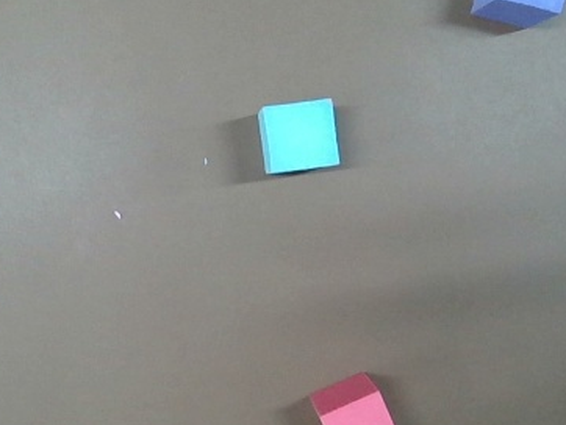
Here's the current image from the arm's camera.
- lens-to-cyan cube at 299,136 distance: 543 mm
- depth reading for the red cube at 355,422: 563 mm
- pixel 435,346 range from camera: 629 mm
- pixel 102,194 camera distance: 582 mm
